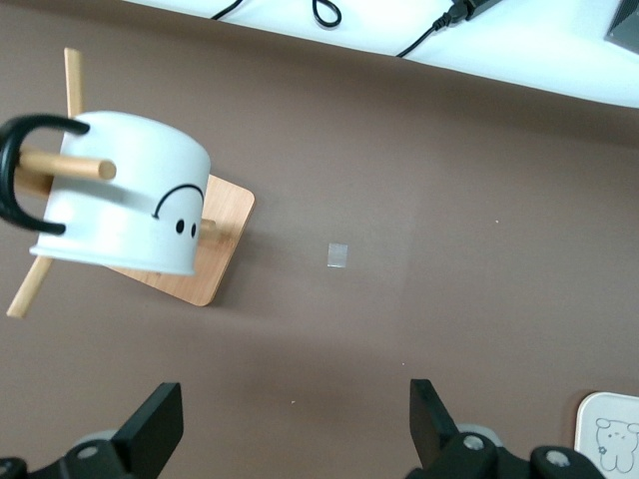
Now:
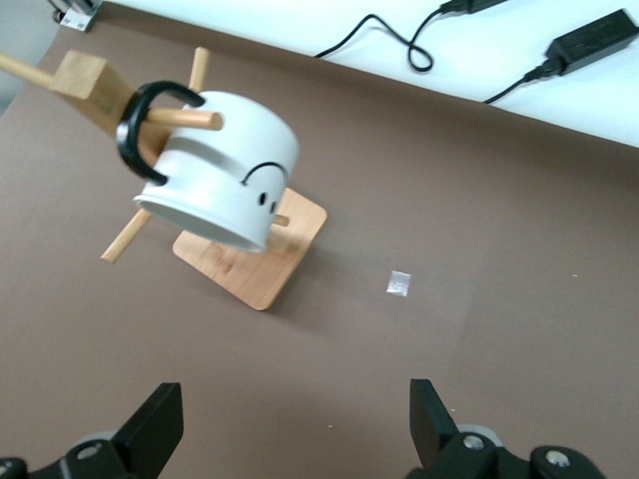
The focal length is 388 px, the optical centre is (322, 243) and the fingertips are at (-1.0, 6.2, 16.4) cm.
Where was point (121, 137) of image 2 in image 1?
out of view
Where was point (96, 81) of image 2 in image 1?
out of view
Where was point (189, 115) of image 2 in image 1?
[71, 162]
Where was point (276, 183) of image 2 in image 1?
[192, 205]
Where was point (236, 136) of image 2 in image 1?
[134, 166]
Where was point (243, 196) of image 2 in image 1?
[158, 230]
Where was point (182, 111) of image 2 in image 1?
[62, 156]
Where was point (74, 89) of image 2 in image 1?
out of view
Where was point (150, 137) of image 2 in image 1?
[30, 178]
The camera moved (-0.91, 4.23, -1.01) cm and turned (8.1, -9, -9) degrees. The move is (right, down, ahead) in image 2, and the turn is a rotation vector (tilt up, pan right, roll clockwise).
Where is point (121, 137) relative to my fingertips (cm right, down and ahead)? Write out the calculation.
In image 1: out of view, so can't triangulate
Depth ~ 21.6 cm
Right of the camera = (x - centre x) * depth / focal length = (121 - 322) * 21.6 / 388 = -11.2 cm
Down from the camera = (y - centre y) * depth / focal length = (137 - 243) * 21.6 / 388 = -5.9 cm
From the fingertips = (right, down, depth) - fingertips = (-11.2, -5.9, 21.6) - (-1.0, 6.2, 16.4) = (-10.2, -12.1, 5.2) cm
Would closing now pinch that exact spot? no
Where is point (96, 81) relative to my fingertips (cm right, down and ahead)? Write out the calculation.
In image 1: out of view, so can't triangulate
Depth ~ 20.5 cm
Right of the camera ~ -12.1 cm
Down from the camera ~ -8.7 cm
From the fingertips = (right, down, depth) - fingertips = (-12.1, -8.7, 20.5) - (-1.0, 6.2, 16.4) = (-11.1, -14.9, 4.1) cm
Would closing now pinch that exact spot? no
